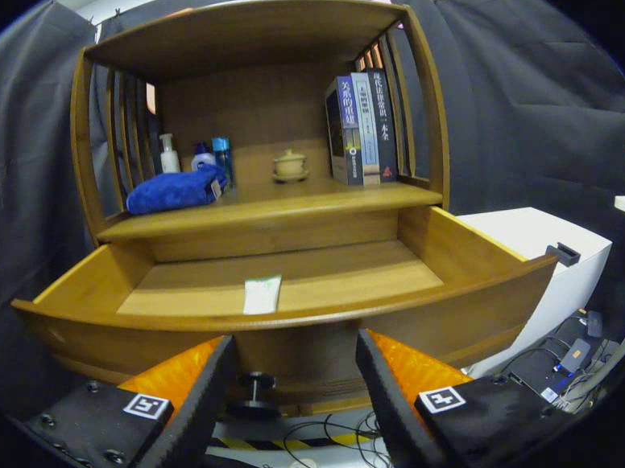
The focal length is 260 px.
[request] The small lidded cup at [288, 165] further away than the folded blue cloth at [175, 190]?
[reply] Yes.
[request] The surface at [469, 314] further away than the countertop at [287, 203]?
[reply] No.
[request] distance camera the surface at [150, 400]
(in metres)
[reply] 0.064 m.
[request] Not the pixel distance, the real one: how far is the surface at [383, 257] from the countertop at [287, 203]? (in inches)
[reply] 8.2 in.
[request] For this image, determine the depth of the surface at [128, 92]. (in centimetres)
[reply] 40.5 cm.
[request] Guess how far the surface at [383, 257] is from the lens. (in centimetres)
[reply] 47.0 cm.
